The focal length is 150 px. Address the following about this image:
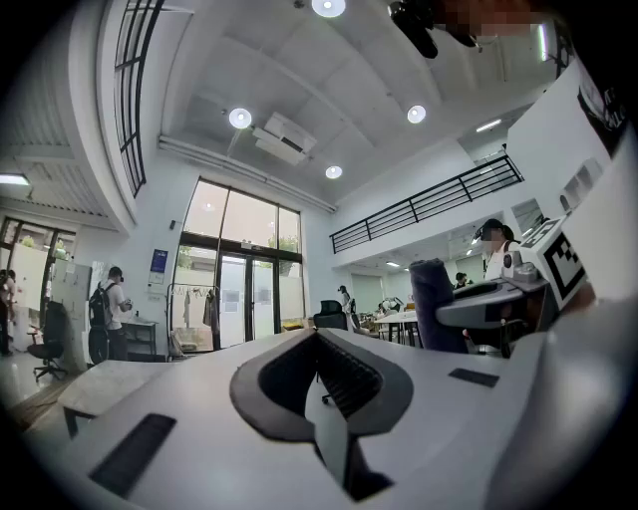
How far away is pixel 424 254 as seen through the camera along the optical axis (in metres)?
5.324

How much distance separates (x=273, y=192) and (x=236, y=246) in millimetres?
2072

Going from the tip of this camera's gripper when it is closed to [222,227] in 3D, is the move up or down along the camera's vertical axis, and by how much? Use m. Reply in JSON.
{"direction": "up", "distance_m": 0.786}

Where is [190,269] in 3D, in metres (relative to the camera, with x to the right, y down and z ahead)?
(-2.682, 0.278, 2.738)

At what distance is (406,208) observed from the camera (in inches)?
150.88

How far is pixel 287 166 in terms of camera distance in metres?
4.717

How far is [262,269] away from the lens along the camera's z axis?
392.3cm

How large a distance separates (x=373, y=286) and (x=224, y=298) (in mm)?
6324

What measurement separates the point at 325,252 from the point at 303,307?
2037 mm

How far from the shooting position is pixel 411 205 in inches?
144.54

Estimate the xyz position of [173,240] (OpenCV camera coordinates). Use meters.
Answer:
(-2.866, -0.330, 2.412)

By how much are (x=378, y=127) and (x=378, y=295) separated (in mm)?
6980

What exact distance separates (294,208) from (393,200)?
3.286 m

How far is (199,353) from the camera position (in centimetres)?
234.9

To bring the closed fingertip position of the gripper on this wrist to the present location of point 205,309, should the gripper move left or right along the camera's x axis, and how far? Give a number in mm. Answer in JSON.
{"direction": "left", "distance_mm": 2202}

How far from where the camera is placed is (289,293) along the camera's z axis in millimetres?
4273

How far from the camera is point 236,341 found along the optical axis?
9.711ft

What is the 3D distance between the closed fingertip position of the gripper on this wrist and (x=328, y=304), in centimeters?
171.0

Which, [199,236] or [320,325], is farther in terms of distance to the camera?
[199,236]

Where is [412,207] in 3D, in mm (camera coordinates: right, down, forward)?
(2699, -1358, 3643)

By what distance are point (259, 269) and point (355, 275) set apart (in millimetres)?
3981

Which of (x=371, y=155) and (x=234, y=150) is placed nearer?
(x=234, y=150)

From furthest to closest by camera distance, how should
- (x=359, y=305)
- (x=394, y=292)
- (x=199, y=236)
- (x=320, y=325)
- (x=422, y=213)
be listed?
(x=394, y=292) > (x=359, y=305) > (x=422, y=213) > (x=199, y=236) > (x=320, y=325)

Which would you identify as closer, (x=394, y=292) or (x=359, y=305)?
(x=359, y=305)

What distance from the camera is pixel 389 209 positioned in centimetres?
418.8

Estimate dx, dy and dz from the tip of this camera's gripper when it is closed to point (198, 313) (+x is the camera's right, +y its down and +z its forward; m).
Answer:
(-2.414, 1.129, 2.474)

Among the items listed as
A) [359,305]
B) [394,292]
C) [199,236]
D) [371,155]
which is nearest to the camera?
[199,236]
